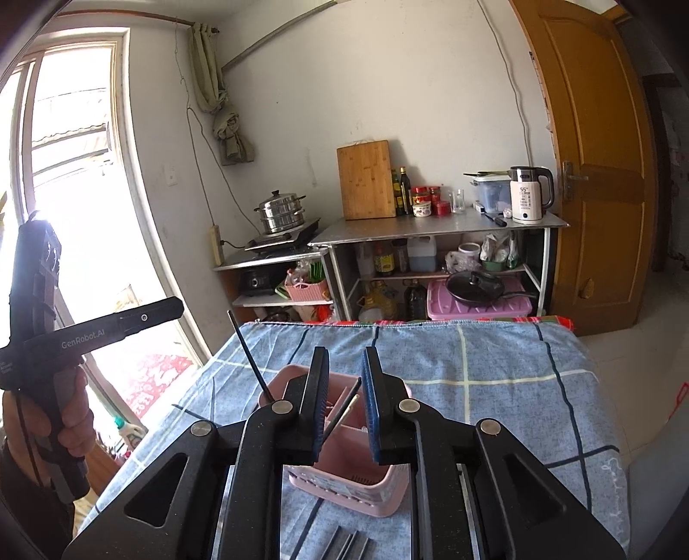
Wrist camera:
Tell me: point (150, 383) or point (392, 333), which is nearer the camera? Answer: Point (392, 333)
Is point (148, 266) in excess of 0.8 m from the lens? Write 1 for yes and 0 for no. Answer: 1
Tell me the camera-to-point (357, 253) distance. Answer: 1.49 m
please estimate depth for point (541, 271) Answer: 1.01 m
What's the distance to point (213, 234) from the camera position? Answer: 1.36 m
